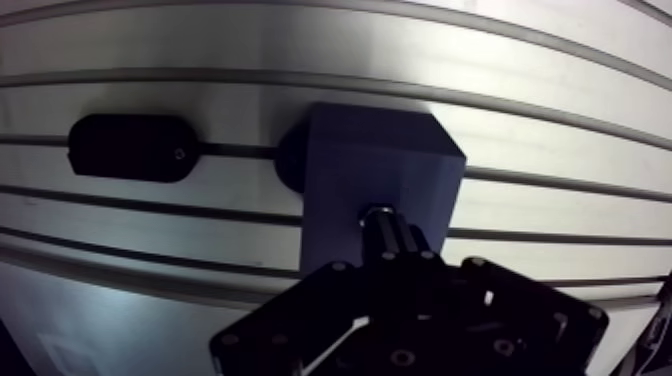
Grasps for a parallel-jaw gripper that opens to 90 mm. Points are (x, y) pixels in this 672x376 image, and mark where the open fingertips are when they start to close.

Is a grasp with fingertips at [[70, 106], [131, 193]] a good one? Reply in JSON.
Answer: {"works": true}

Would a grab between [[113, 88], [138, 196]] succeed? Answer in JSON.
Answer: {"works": true}

